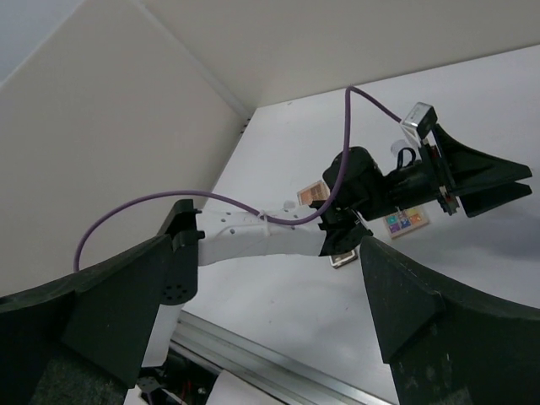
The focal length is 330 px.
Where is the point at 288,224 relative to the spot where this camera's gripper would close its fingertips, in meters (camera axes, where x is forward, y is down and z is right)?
(0.307, 0.014, 0.021)

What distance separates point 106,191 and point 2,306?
34.71 inches

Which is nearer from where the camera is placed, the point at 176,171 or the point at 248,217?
the point at 248,217

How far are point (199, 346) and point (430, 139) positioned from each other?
616 mm

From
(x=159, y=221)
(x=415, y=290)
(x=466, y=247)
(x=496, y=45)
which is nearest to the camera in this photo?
(x=415, y=290)

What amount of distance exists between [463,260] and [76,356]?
54.3 cm

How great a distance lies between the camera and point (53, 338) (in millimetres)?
72

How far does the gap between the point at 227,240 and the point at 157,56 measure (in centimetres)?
77.4

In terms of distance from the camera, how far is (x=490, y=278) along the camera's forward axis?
1.543 feet

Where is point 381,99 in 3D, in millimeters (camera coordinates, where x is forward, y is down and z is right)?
(811, -246, 256)

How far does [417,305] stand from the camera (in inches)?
3.49

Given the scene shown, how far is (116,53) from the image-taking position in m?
0.880

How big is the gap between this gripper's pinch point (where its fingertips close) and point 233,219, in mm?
302

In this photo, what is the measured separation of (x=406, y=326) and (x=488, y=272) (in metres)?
0.470

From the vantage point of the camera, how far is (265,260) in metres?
0.746

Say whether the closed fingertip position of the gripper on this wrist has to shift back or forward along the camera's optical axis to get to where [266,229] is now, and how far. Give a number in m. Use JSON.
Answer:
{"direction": "forward", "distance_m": 0.297}

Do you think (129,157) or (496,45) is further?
(129,157)

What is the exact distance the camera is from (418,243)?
561 mm

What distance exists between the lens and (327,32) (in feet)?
2.600

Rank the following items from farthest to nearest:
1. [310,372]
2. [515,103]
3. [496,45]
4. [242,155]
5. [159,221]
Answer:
1. [242,155]
2. [159,221]
3. [496,45]
4. [515,103]
5. [310,372]

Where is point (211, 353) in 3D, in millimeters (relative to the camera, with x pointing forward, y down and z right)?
(690, 322, -138)

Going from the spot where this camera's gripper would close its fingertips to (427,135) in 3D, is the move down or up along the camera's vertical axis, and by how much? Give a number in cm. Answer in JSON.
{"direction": "up", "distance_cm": 11.2}

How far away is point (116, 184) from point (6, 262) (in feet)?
0.961

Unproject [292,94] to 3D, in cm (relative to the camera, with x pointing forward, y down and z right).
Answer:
(103.6, -32.9, 4.7)

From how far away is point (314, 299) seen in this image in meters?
0.618

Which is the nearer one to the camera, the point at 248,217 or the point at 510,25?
the point at 248,217

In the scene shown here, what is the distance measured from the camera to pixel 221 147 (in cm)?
113.2
